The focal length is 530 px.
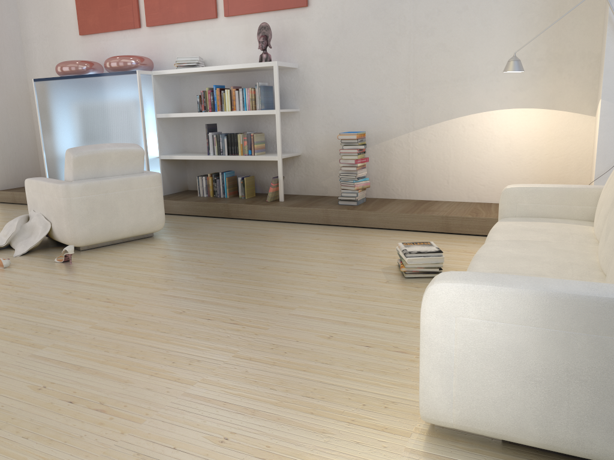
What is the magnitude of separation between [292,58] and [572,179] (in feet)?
9.81

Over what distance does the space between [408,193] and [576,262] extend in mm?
3072

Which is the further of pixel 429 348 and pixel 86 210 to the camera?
pixel 86 210

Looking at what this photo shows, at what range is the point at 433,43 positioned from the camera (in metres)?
4.96

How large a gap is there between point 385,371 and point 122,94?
4804 mm

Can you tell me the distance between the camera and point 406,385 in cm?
211

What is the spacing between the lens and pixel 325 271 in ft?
11.9

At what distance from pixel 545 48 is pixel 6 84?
261 inches

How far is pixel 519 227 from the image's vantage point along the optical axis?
9.97 feet

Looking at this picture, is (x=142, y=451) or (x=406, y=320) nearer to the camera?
(x=142, y=451)

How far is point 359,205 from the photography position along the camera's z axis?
5160 millimetres

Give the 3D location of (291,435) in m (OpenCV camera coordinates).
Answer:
(-0.05, 0.70, 1.81)

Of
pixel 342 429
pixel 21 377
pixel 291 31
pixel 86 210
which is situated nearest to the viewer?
pixel 342 429

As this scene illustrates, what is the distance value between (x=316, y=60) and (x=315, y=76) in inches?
6.4

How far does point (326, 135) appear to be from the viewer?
5.63 metres

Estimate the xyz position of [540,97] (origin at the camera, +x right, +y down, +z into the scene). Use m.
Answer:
(2.05, -1.16, 4.67)

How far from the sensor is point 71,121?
20.6 ft

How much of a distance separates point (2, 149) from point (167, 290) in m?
5.20

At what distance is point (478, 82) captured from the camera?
486 centimetres

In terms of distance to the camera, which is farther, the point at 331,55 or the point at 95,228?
the point at 331,55

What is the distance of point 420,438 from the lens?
5.81ft

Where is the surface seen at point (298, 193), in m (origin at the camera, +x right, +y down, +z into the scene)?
(-0.09, -0.40, 5.92)

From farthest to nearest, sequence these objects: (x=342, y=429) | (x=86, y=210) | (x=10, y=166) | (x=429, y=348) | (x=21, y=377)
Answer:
1. (x=10, y=166)
2. (x=86, y=210)
3. (x=21, y=377)
4. (x=342, y=429)
5. (x=429, y=348)
